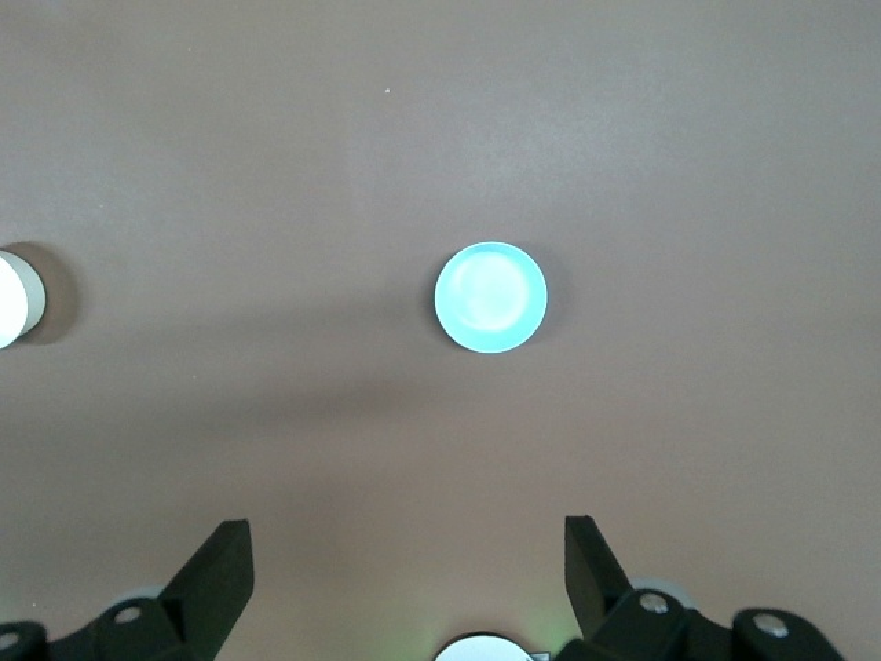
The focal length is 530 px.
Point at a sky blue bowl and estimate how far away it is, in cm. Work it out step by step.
Pixel: (490, 292)
Endpoints: (435, 297), (547, 297)
Size in pixels = 547 - 435 = 112 px
Physical size ≈ 12.2 cm
Depth = focal length × physical size / size in pixels = 530 × 12.2 / 112 = 57.7 cm
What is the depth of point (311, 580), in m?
0.690
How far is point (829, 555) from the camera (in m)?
0.675
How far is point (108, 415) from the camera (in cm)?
64.4
